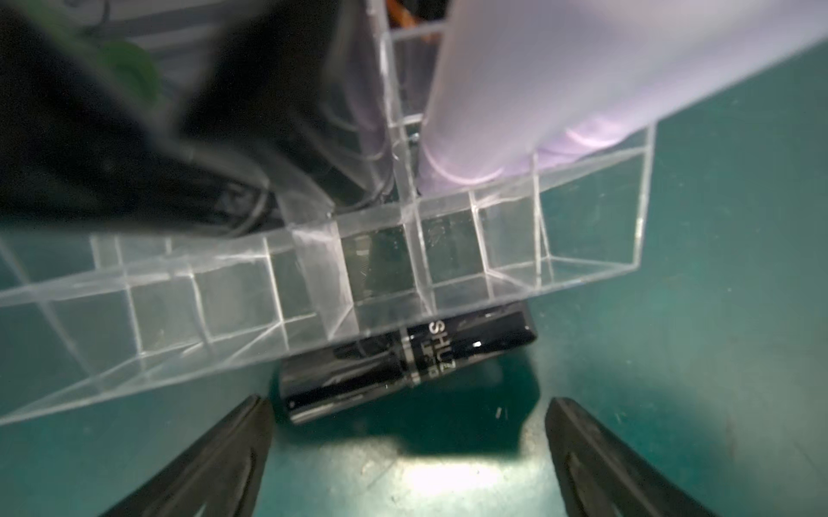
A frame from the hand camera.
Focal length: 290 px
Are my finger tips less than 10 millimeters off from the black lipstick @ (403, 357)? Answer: no
